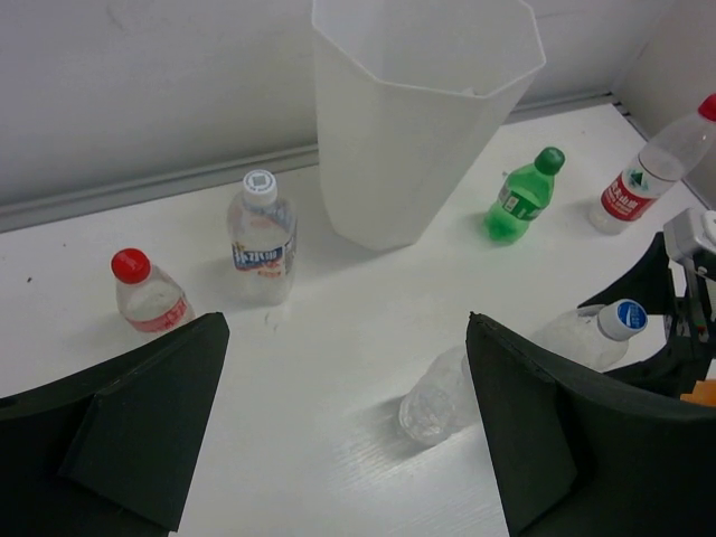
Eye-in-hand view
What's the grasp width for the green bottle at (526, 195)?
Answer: 5.9 centimeters
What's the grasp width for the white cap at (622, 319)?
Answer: 3.8 centimeters
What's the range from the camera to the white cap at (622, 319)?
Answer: 35.9 centimeters
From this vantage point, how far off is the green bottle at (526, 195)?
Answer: 55.5 centimeters
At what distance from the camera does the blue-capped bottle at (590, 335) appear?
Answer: 37.8 centimeters
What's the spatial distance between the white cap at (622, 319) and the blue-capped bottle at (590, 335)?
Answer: 3.0 centimeters
